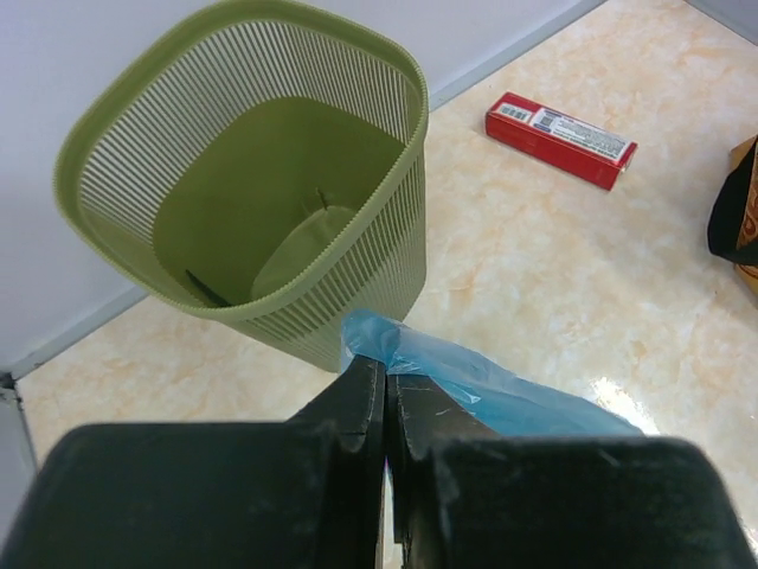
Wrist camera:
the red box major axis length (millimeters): 187
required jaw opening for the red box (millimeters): 63
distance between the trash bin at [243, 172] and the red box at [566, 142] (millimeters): 392
